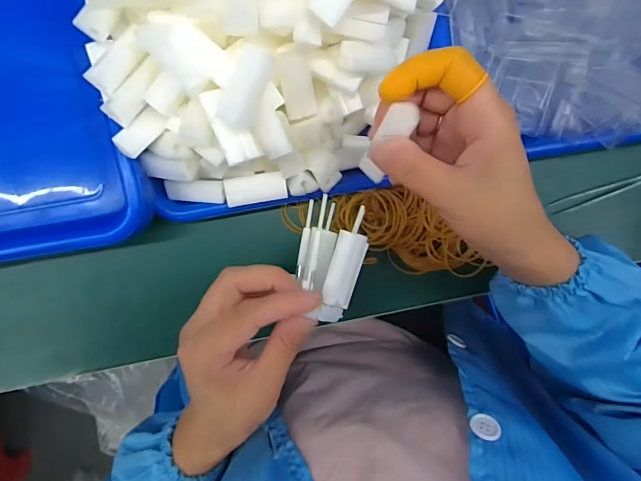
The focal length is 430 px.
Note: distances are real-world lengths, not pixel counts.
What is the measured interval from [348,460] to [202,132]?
23.3cm

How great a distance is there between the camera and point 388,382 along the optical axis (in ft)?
1.17

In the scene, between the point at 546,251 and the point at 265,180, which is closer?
the point at 546,251

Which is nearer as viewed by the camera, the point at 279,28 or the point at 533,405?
the point at 279,28

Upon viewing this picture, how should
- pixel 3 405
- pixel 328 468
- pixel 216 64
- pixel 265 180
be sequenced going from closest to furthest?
pixel 216 64 → pixel 328 468 → pixel 265 180 → pixel 3 405

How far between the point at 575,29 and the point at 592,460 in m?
0.31

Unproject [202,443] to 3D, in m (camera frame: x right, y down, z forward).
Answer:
(-0.076, 0.131, 0.274)

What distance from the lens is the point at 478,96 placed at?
218 millimetres

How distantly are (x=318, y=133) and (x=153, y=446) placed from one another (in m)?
0.25

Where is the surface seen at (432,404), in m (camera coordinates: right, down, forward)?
(0.084, 0.123, 0.316)

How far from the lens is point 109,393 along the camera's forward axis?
76.6 centimetres

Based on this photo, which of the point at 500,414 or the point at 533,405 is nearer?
the point at 500,414

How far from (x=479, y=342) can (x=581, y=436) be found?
13.9 cm

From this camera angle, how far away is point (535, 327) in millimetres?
297

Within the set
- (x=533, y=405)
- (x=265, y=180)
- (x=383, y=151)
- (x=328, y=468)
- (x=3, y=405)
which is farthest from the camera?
(x=3, y=405)

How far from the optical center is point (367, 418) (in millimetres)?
310

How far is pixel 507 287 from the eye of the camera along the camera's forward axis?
0.976ft

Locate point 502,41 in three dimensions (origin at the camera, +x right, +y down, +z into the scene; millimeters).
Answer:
(134, -146, 313)

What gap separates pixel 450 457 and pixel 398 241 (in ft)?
0.53

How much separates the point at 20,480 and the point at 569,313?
1352mm

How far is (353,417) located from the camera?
0.31m

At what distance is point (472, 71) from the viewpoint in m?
0.22

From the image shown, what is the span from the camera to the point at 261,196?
322 millimetres
